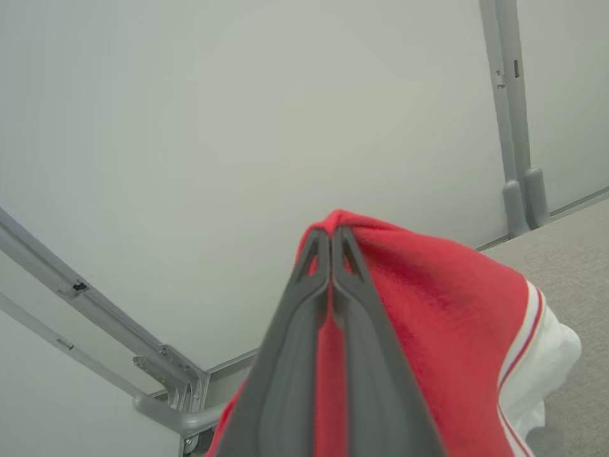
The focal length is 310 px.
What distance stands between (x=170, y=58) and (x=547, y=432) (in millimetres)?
600

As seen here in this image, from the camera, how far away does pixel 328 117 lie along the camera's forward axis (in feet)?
1.690

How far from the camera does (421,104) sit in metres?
0.527

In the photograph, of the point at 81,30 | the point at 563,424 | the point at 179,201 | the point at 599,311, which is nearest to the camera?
the point at 563,424

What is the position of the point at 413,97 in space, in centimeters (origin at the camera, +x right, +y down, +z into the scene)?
(19.1, -22.9, 51.9)

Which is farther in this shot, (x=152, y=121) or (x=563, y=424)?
(x=152, y=121)

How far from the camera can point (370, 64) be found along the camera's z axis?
1.579ft

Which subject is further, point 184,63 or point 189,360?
point 189,360

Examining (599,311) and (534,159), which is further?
(534,159)

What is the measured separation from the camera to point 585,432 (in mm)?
232

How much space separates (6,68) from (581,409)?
0.750 meters

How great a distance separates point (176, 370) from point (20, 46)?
0.693 metres

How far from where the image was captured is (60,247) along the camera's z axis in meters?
0.555

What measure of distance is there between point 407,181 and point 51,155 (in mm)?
607

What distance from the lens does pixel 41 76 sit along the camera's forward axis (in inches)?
16.39

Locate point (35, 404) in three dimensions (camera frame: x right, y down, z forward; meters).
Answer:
(-0.425, 0.279, 0.492)

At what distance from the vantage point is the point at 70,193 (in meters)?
0.507

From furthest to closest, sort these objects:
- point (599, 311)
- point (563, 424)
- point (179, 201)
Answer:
1. point (179, 201)
2. point (599, 311)
3. point (563, 424)

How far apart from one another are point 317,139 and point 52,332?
609mm

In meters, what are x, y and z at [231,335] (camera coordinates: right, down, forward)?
(-0.171, 0.254, 0.751)

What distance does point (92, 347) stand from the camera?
2.192 feet

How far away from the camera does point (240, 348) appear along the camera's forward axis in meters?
0.777

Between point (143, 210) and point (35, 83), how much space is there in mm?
230
